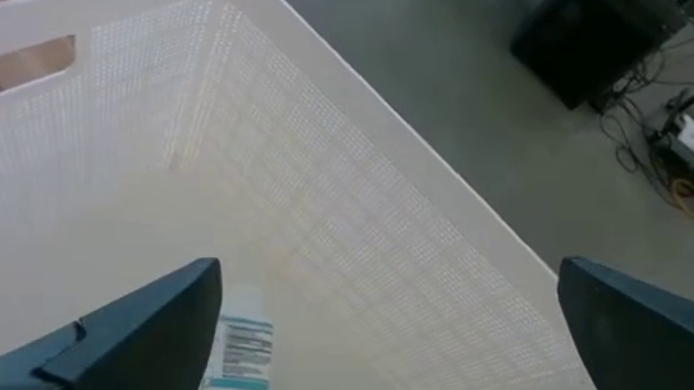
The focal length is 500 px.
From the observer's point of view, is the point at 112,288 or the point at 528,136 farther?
the point at 528,136

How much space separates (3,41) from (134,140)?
14.3cm

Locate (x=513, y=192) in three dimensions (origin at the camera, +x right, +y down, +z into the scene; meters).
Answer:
(0.741, -0.010, 2.204)

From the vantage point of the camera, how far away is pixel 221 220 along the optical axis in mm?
442

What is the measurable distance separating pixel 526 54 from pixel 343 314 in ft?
8.96

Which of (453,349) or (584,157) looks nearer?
(453,349)

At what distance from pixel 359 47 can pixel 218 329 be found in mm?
2060

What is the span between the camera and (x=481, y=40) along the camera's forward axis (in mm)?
2748

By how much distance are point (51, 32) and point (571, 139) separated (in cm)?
273.0

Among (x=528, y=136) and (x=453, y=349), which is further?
(x=528, y=136)

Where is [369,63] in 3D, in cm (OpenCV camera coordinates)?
(10.4, -59.2, 224.8)

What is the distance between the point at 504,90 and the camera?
259.4 cm

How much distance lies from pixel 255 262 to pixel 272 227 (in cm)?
3.9

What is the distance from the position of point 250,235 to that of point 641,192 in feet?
9.11

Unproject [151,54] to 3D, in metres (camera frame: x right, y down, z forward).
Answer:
(-0.125, -0.090, 0.322)

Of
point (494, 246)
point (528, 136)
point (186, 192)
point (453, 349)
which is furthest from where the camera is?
point (528, 136)

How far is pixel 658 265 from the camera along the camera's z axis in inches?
93.11

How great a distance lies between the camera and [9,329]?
1.094 ft

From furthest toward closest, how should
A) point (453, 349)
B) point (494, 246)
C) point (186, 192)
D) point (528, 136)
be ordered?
1. point (528, 136)
2. point (186, 192)
3. point (453, 349)
4. point (494, 246)

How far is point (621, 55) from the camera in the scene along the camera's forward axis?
2.50 meters

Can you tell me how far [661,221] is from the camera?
2.59 m

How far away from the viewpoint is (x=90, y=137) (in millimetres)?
335

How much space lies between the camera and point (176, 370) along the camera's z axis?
8.5cm
